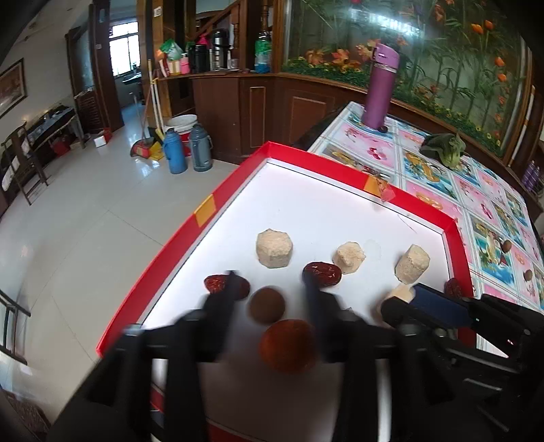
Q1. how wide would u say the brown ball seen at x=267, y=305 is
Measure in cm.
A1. 2.5 cm

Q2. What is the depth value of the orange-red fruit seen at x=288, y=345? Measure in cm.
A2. 9.4 cm

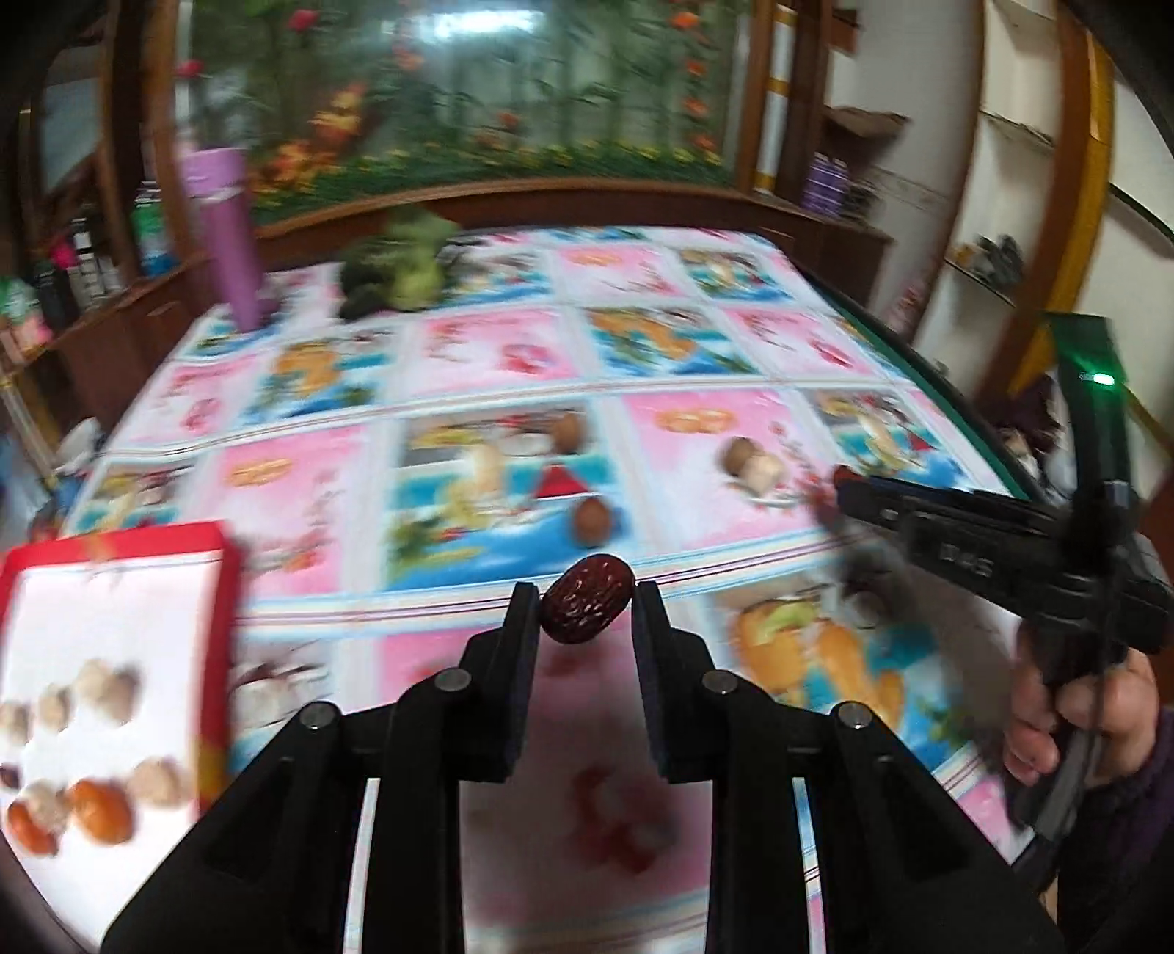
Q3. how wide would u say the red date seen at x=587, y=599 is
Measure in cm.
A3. 1.8 cm

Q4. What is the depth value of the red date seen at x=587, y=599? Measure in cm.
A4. 11.3 cm

